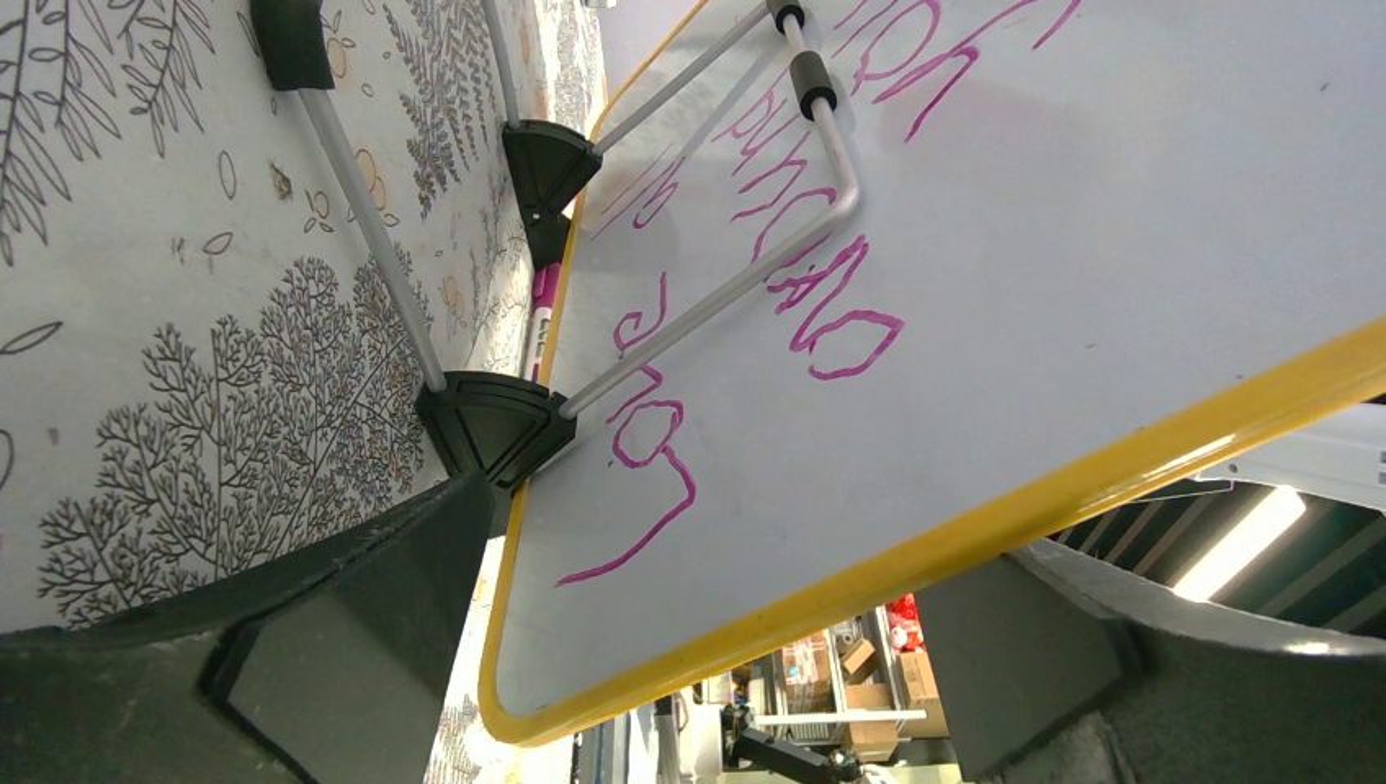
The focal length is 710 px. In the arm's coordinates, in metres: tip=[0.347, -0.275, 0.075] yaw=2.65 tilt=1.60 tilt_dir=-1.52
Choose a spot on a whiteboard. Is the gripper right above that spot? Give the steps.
Whiteboard: pixel (1084, 309)
Where the gripper would land: (686, 487)
Error right in the picture ≈ -0.041 m, ignoring height (the point only appears right of the landing spot because of the viewpoint)
Error up in the picture ≈ -0.033 m, ignoring height (the point only appears above the landing spot because of the viewpoint)
Picture right, in the arm's axes = (cos(yaw), sin(yaw)) = (cos(2.65), sin(2.65)) = (-0.882, 0.472)
Picture up, in the arm's axes = (-sin(yaw), cos(yaw)) = (-0.472, -0.882)
Move = error right × picture right + error up × picture up = -0.041 × (-0.882, 0.472) + (-0.033) × (-0.472, -0.882) = (0.052, 0.010) m
Target = tip + move = (0.347, -0.275) + (0.052, 0.010) = (0.399, -0.265) m
Distance to move = √(0.052² + 0.010²) = 0.053 m
Lined up (within 0.02 m)? 0.053 ≥ 0.02, so no
